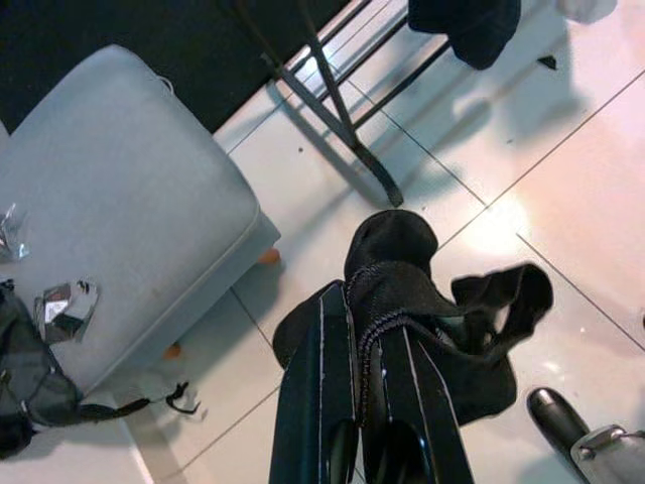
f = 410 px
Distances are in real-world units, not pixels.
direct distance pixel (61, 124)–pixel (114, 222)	29 cm
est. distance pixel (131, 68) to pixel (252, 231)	44 cm
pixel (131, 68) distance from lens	81 cm
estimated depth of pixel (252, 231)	67 cm
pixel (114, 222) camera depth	68 cm
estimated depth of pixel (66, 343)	64 cm
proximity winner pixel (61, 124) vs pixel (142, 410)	pixel (61, 124)
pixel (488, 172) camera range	84 cm
